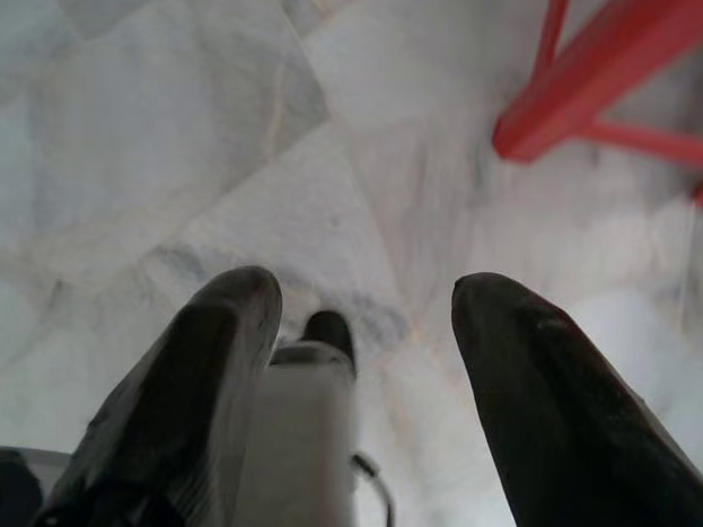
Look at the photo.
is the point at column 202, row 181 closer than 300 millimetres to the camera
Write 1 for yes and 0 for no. 0
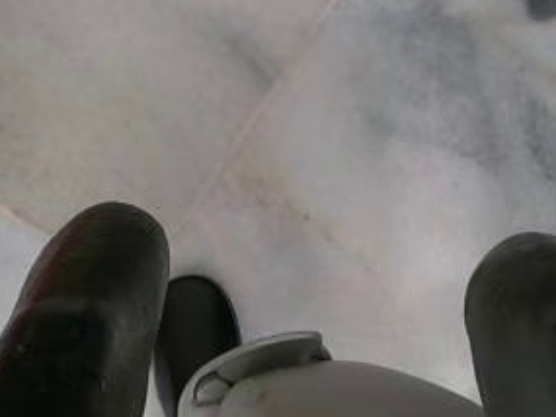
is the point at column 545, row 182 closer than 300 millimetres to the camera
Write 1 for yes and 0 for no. 0
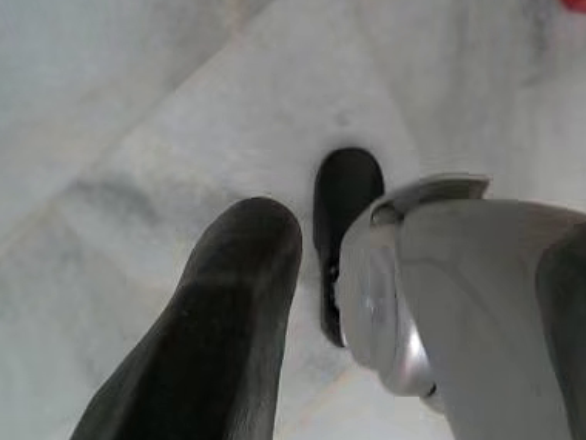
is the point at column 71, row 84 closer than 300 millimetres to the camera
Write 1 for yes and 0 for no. 0
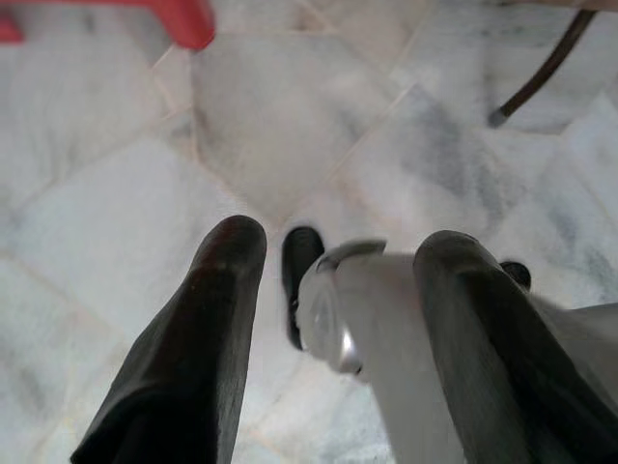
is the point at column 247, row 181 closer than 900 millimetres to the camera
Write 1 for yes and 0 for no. 1
